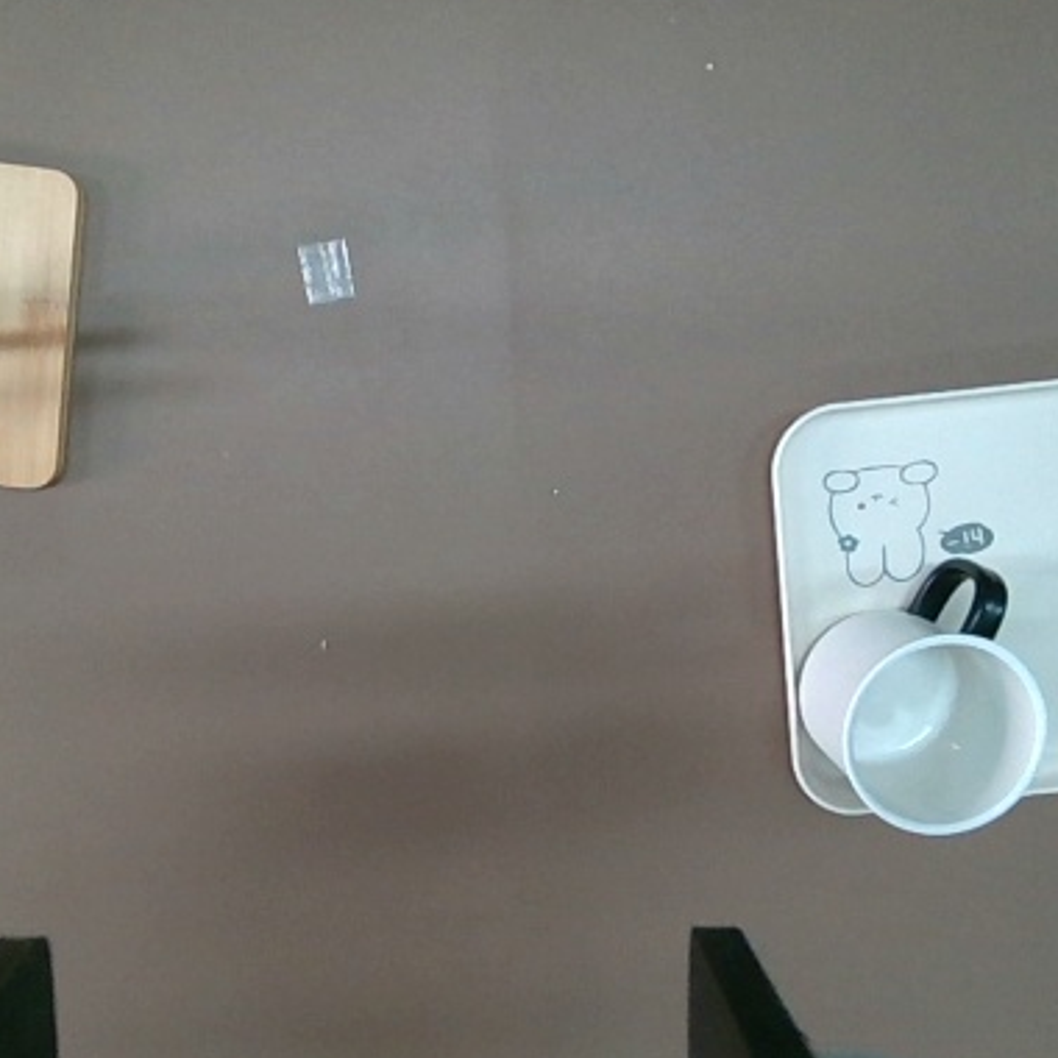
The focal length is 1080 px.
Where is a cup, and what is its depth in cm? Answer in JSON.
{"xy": [928, 716], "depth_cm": 58.0}
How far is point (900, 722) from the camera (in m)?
0.579
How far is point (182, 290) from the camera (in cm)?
54.7
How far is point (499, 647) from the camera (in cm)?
57.2
